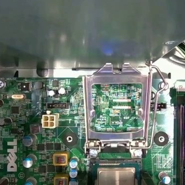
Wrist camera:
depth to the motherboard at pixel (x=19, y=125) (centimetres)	16.0
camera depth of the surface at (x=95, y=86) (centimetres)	16.0
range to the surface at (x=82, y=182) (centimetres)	13.2
